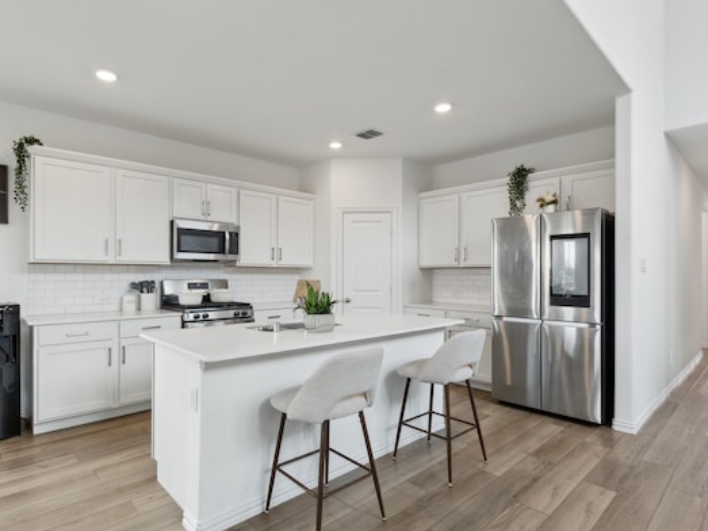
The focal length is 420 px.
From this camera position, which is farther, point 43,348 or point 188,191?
point 188,191

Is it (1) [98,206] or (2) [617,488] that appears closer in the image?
(2) [617,488]

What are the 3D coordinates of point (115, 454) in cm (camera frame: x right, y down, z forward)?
(-167, 132, 284)

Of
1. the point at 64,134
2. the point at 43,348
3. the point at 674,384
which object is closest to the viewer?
the point at 43,348

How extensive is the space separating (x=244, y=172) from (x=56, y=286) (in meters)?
2.41

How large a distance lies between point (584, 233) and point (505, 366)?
4.56ft

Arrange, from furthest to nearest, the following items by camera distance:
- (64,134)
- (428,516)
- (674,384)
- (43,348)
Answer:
(674,384) > (64,134) > (43,348) > (428,516)

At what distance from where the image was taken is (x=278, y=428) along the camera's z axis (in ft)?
7.58

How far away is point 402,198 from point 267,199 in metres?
1.66

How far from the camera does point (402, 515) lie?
223 centimetres

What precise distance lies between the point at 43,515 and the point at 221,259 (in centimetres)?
278

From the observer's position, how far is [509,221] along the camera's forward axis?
407 centimetres

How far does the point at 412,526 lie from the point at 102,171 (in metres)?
3.73

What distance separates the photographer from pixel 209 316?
160 inches

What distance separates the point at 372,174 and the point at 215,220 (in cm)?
201

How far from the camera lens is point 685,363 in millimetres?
5411

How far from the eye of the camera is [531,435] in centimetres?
340

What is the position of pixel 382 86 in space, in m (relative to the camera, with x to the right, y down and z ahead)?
(0.21, -1.38, 3.30)

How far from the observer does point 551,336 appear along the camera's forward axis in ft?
12.5

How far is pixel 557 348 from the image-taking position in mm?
3773

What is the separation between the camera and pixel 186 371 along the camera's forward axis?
211 centimetres

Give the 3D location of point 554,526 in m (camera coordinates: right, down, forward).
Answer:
(1.01, 1.32, 2.19)

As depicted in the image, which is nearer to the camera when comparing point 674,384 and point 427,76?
point 427,76
